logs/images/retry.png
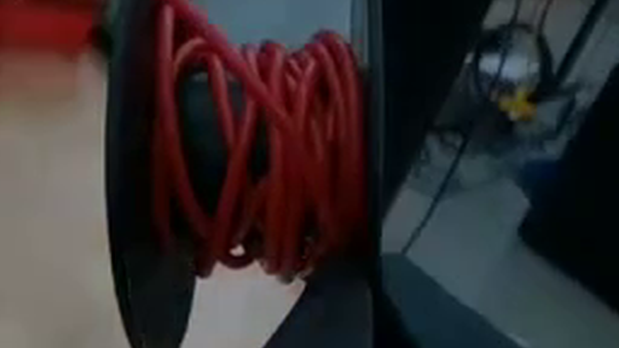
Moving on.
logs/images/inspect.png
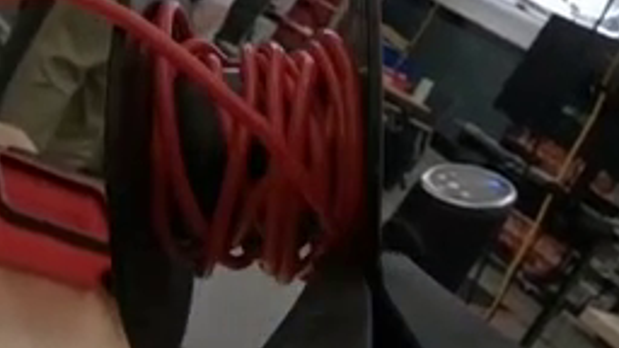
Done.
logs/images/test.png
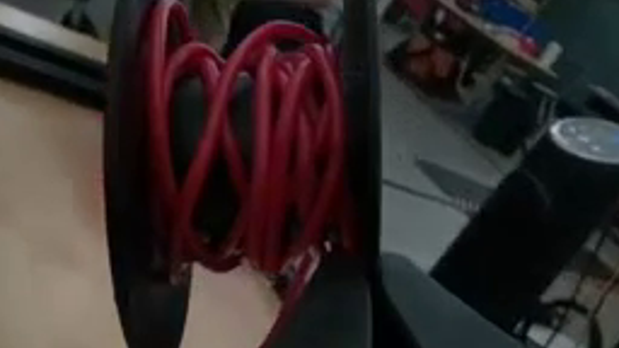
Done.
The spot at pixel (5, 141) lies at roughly 58cm from the camera.
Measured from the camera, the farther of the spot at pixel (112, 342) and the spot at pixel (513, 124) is the spot at pixel (513, 124).
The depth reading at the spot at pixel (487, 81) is 546cm.
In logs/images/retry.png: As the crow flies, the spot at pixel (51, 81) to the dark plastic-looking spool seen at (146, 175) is 45cm.
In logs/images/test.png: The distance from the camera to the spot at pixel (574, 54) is 520cm.
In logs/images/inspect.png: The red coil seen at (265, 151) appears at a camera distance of 11cm.
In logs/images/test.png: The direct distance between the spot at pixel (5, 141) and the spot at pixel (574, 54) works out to 509cm.
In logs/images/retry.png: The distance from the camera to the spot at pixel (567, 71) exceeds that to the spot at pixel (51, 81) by 210cm.
